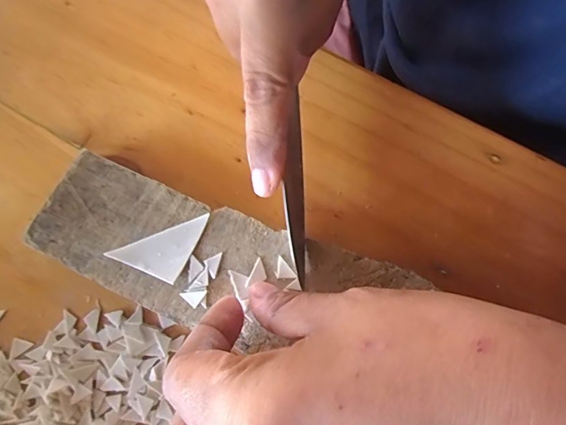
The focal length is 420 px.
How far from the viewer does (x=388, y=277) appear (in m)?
0.18

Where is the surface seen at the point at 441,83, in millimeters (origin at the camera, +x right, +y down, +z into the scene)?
(110, -90, 285)

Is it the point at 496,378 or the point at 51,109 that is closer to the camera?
the point at 496,378

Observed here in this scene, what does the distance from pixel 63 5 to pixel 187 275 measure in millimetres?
178

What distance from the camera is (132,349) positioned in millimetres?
192

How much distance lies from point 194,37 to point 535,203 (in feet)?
0.65

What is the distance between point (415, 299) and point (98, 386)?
149 mm

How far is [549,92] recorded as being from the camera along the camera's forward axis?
199 mm

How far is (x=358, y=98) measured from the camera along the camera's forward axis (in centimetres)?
21.6

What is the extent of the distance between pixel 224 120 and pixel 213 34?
0.168 ft

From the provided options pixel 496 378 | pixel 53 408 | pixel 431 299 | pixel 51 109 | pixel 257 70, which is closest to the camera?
pixel 496 378

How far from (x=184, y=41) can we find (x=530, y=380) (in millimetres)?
223

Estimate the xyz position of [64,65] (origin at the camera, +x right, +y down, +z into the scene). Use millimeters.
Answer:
(-118, -80, 239)

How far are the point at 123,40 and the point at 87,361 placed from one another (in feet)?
0.55

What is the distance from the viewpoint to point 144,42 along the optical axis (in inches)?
9.38

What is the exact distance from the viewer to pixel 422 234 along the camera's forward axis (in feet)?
0.64

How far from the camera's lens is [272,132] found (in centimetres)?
16.7

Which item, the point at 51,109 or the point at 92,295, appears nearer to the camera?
the point at 92,295

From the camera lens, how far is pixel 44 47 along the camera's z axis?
24.3 centimetres

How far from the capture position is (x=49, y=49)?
0.24 metres

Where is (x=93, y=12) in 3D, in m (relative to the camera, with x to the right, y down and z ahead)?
(-0.106, -0.113, 0.248)

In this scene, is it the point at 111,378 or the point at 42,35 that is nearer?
the point at 111,378

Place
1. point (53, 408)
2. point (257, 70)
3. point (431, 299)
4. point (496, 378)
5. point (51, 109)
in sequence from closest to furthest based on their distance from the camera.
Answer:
point (496, 378)
point (431, 299)
point (257, 70)
point (53, 408)
point (51, 109)
